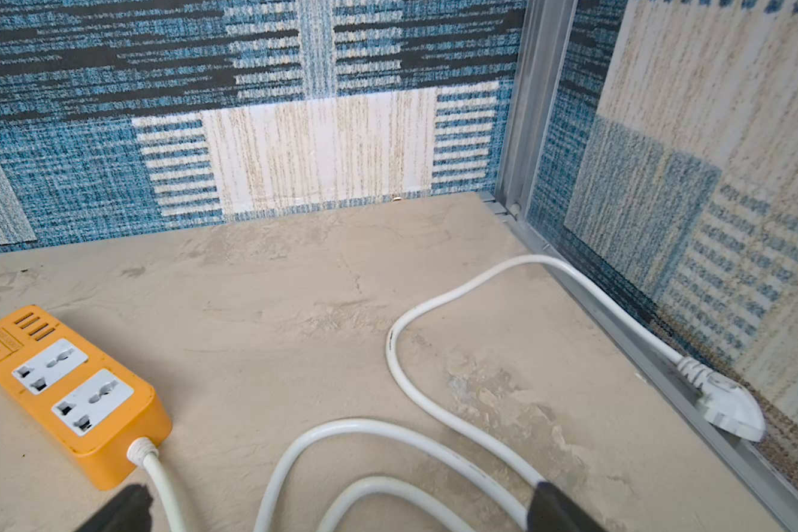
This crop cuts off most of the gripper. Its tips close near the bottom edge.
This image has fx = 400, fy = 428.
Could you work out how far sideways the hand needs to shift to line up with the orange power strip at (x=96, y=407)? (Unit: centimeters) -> Left 14.3 cm
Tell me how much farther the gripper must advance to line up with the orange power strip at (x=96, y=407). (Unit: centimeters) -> About 11.7 cm
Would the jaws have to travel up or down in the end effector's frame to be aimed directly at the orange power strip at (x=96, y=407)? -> Down
